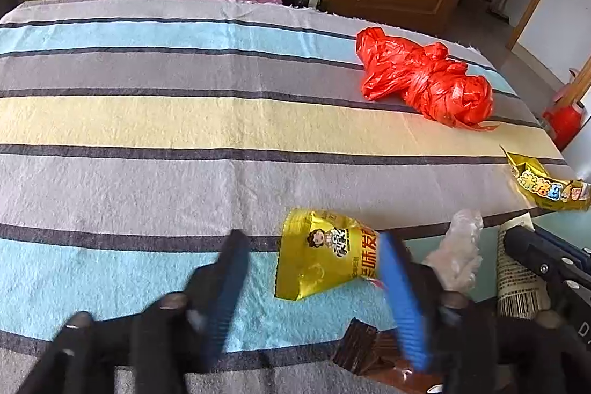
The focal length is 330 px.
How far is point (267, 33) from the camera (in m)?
0.27
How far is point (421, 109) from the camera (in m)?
0.24
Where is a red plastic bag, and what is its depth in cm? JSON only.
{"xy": [422, 79], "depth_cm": 21.7}
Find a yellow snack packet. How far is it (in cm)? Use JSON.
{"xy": [326, 254], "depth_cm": 12.0}
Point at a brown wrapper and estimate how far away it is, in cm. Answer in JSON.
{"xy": [390, 358], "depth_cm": 10.4}
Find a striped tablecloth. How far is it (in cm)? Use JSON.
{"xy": [106, 119], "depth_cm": 16.1}
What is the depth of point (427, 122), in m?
0.24
